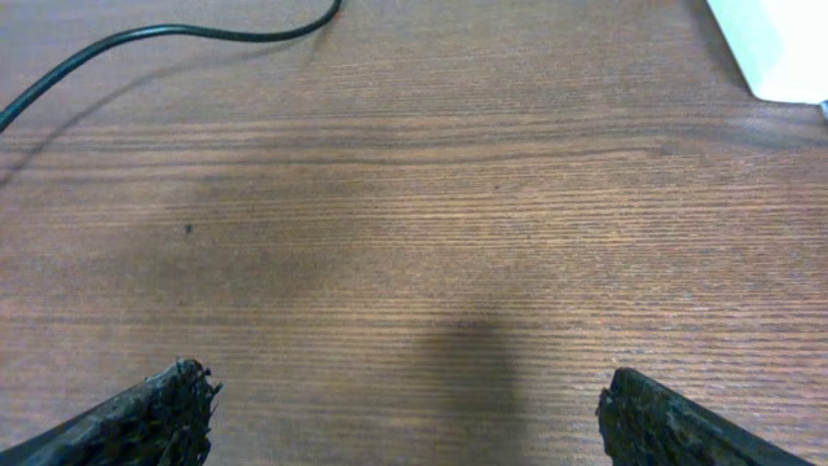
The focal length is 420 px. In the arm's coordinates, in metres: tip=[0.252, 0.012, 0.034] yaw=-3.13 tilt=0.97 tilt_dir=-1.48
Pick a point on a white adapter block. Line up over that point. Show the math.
White adapter block: pixel (771, 27)
Where the gripper would land: (426, 414)
Gap right in the picture ≈ 0.144 m
Gap up in the picture ≈ 0.139 m
Picture right, in the arm's axes = (cos(yaw), sin(yaw)) = (cos(-3.13), sin(-3.13)) = (-1.000, -0.012)
Picture up, in the arm's axes = (-sin(yaw), cos(yaw)) = (0.012, -1.000)
Move = gap right * picture right + gap up * picture up = 0.144 * (-1.000, -0.012) + 0.139 * (0.012, -1.000) = (-0.142, -0.141) m
New position = tip + move = (0.252, 0.012) + (-0.142, -0.141) = (0.110, -0.129) m
Length of the move = sqrt((-0.142)^2 + (-0.141)^2) = 0.200 m
Lined up already (within 0.02 m)? 0.200 >= 0.02, so no
